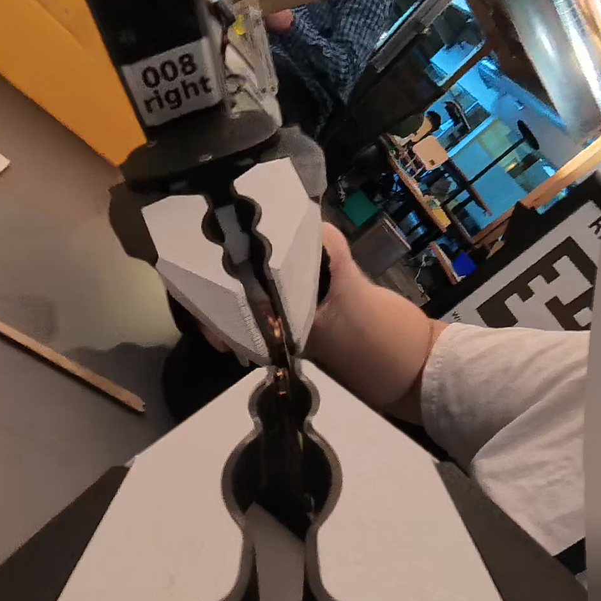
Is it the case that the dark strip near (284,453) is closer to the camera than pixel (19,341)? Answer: no
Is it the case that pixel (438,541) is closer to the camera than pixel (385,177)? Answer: yes
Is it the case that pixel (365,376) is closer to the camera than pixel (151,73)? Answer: no
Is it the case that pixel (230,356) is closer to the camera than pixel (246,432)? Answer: no
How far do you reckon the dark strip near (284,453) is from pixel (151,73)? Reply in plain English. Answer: The real-world distance between the dark strip near (284,453) and pixel (151,73) is approximately 0.186 metres.
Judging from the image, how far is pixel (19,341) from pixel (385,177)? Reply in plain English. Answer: The distance separating pixel (19,341) and pixel (385,177) is roughly 5.187 metres.
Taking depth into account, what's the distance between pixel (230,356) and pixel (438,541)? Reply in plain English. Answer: In the real scene, pixel (230,356) and pixel (438,541) are separated by 0.218 metres, point to point.
